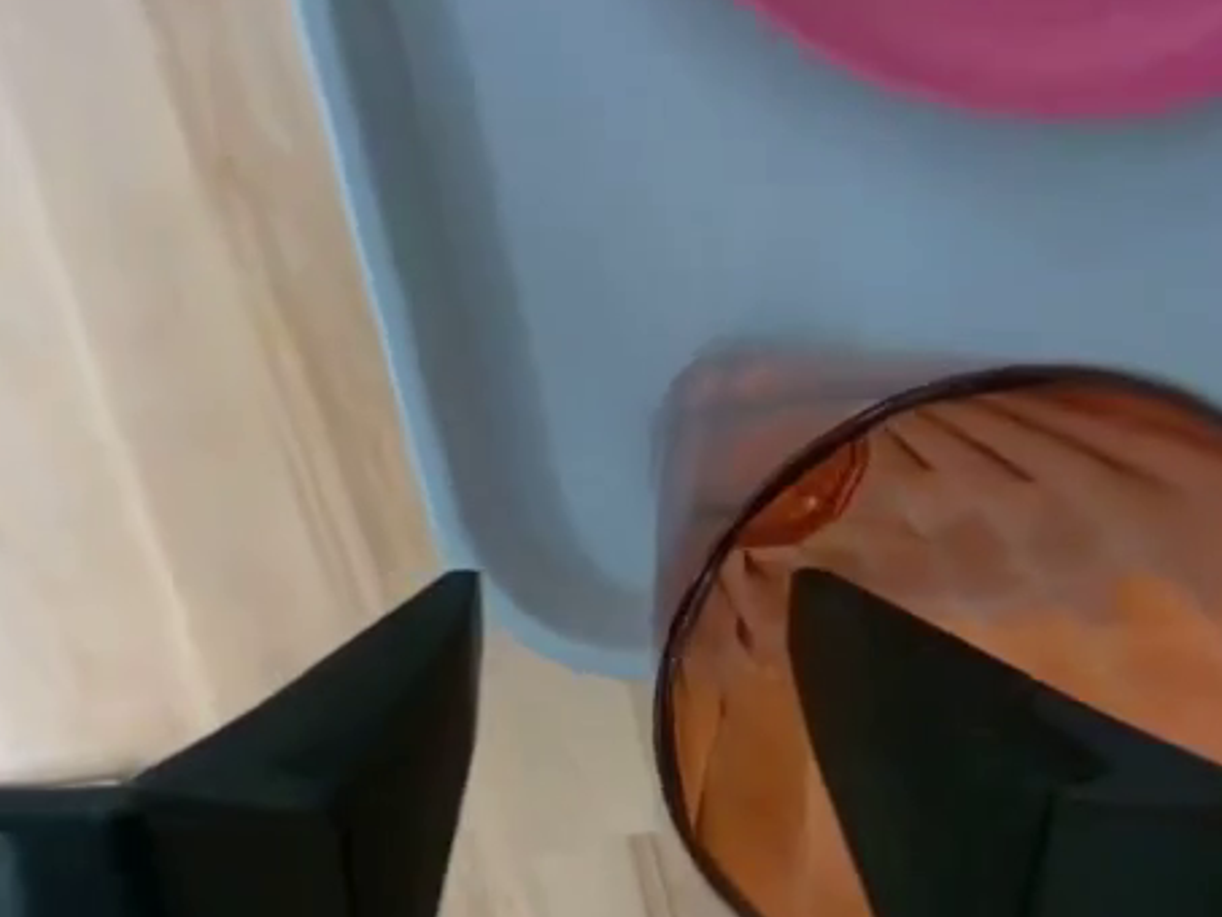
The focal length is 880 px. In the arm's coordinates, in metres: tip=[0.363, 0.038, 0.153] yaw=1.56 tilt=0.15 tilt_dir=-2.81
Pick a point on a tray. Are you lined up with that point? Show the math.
Tray: pixel (643, 192)
Going straight down, the gripper lands at: (630, 419)
Error right in the picture ≈ 0.003 m
Error up in the picture ≈ 0.065 m
Picture right, in the arm's axes = (cos(yaw), sin(yaw)) = (cos(1.56), sin(1.56)) = (0.011, 1.000)
Picture up, in the arm's axes = (-sin(yaw), cos(yaw)) = (-1.000, 0.011)
Move = error right × picture right + error up × picture up = 0.003 × (0.011, 1.000) + 0.065 × (-1.000, 0.011) = (-0.065, 0.004) m
New position = tip + move = (0.363, 0.038) + (-0.065, 0.004) = (0.298, 0.042) m
Length of the move = √((-0.065)² + 0.004²) = 0.065 m
Lined up (within 0.02 m)? 0.065 ≥ 0.02, so no
